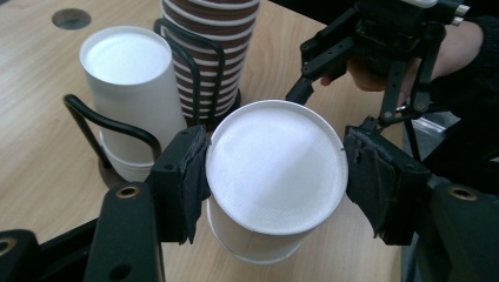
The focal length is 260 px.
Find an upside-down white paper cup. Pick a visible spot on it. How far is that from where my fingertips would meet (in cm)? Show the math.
Where the fingertips would meet: at (272, 155), depth ≈ 11.2 cm
Upside-down white paper cup: at (273, 175), depth ≈ 9.7 cm
Forward = object depth - fingertip depth = 9.7 - 11.2 = -1.5 cm
Right of the fingertips ≈ -0.1 cm
Down from the fingertips ≈ 0.7 cm
Straight-line distance = sqrt(forward^2 + right^2 + down^2) = sqrt((-1.5)^2 + (-0.1)^2 + 0.7^2) = 1.7 cm
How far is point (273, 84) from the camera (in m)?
0.380
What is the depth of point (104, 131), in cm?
19.7
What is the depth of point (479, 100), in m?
0.276
